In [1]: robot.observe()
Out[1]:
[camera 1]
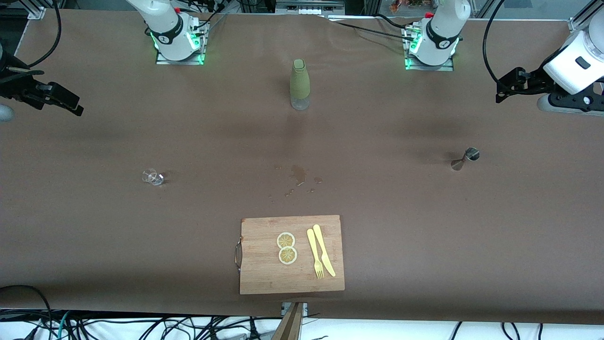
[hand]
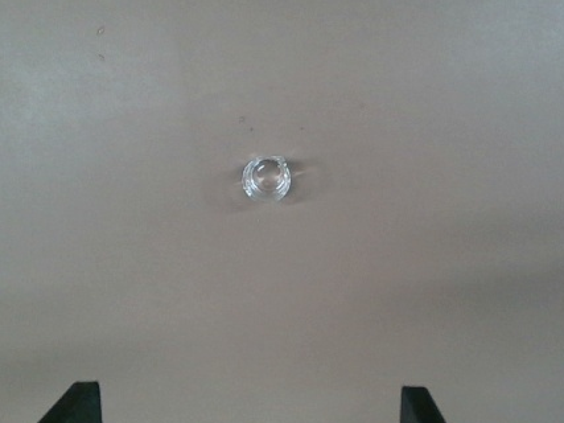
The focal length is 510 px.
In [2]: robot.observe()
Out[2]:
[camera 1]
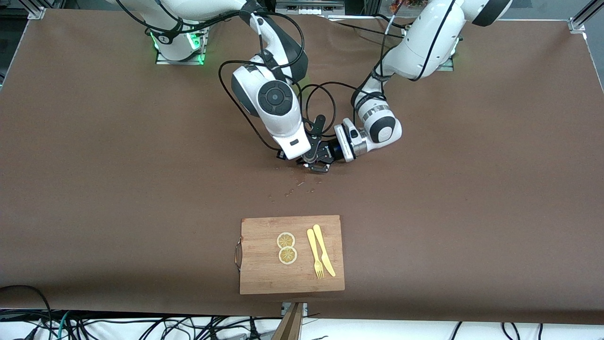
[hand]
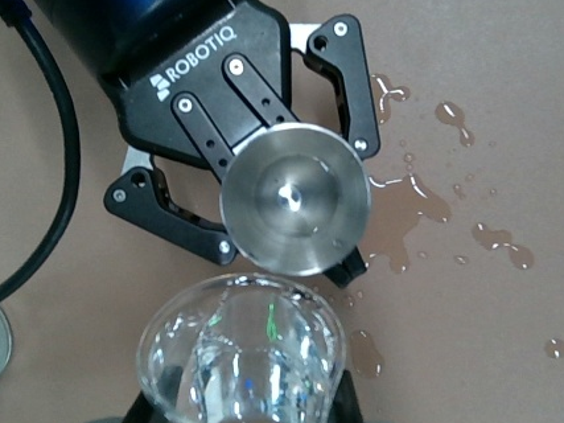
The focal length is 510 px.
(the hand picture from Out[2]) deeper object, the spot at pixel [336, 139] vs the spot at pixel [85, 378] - the spot at pixel [85, 378]
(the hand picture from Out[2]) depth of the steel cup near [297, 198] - 15.9 centimetres
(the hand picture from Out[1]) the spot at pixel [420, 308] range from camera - 59.8 centimetres
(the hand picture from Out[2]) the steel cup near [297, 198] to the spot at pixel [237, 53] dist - 5.2 centimetres
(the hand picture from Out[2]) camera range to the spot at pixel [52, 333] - 34.9 centimetres
